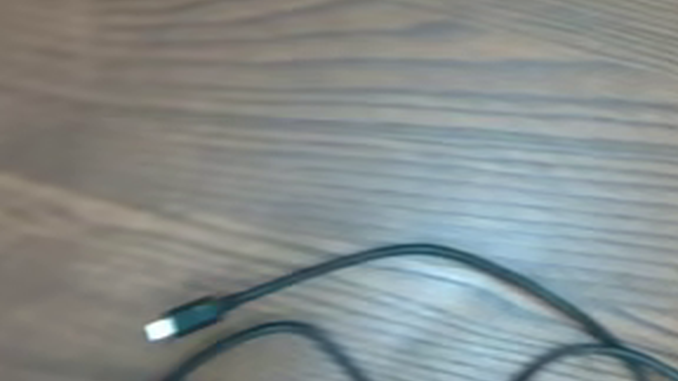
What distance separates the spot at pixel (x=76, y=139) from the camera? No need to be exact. Somewhere near 363 mm.
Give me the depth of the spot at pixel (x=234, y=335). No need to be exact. It's about 344 mm away.
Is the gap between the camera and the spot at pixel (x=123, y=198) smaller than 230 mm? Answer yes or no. no
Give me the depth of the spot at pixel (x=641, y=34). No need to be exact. 375 mm from the camera.
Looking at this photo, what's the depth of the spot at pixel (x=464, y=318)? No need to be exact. I'd estimate 348 mm.
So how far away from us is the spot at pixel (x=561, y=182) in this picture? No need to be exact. Close to 360 mm.
